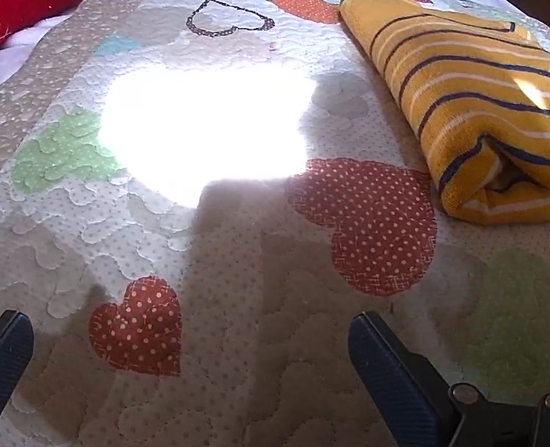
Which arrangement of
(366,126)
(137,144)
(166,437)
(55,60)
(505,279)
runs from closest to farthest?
(166,437), (505,279), (137,144), (366,126), (55,60)

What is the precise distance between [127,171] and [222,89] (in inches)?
4.37

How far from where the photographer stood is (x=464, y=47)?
0.23 metres

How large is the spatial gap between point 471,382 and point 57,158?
26.5cm

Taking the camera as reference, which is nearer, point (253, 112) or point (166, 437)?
point (166, 437)

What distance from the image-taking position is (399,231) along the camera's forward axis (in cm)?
18.8

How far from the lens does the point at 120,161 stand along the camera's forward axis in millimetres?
212

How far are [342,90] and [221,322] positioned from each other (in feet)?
0.69

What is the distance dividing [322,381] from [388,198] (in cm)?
10.9

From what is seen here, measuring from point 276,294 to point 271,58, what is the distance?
9.39 inches

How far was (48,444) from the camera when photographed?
102 millimetres

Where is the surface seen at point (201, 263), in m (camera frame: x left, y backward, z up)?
(0.033, -0.168, -0.019)

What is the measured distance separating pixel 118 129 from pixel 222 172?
0.09m

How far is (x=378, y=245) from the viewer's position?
182 millimetres

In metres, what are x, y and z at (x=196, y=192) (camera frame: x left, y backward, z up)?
(0.042, -0.200, 0.017)

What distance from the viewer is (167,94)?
26.7cm

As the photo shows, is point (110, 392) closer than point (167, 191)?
Yes

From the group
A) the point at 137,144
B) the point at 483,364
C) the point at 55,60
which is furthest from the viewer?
the point at 55,60

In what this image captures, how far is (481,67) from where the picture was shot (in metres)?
0.21

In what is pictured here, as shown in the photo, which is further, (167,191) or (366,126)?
(366,126)

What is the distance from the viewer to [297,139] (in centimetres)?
23.6

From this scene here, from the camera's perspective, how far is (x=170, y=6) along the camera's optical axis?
1.344 ft

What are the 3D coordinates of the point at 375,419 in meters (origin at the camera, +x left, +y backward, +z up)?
(-0.042, -0.126, -0.074)
